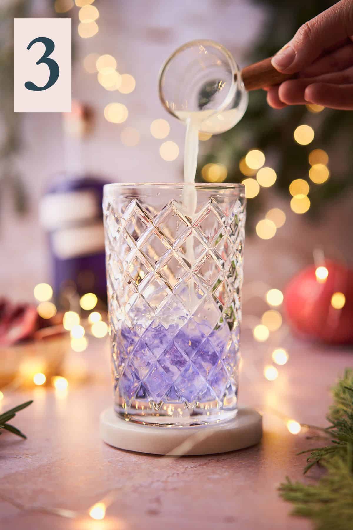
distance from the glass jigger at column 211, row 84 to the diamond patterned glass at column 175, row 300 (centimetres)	14.7
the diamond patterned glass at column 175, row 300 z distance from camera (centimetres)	51.2
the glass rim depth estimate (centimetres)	50.9
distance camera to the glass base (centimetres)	51.1
